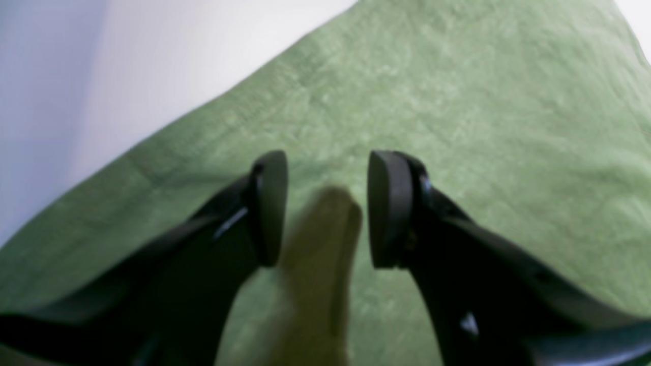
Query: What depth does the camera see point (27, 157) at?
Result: 10.8 centimeters.
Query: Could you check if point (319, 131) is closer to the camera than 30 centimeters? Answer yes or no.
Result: Yes.
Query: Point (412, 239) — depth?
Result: 8.8 centimeters.
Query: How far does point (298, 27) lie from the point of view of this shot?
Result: 15.6 centimeters.
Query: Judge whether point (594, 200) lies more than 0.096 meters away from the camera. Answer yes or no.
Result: Yes.
